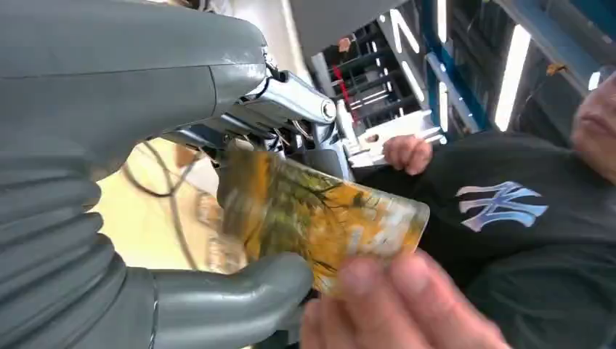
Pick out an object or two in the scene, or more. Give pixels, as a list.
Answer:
- card (327,211)

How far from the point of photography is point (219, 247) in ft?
1.742
